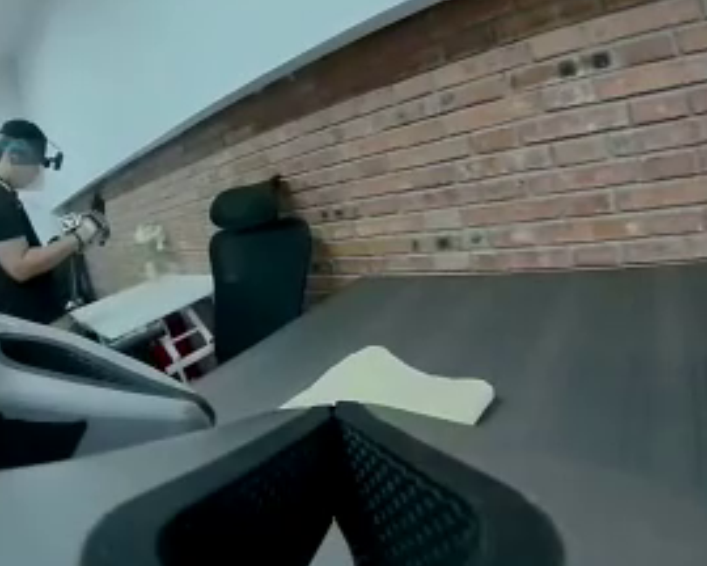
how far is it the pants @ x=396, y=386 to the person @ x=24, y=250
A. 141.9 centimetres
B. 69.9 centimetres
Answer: A.
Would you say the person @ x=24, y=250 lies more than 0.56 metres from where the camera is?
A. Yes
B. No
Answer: A.
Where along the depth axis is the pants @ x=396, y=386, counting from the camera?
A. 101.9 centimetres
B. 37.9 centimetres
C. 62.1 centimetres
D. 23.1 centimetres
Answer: C.
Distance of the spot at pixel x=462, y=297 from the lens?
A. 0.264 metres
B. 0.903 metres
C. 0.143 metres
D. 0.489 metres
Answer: B.
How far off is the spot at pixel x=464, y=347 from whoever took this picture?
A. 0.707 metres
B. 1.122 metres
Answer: A.
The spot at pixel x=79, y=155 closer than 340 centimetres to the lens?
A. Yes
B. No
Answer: A.
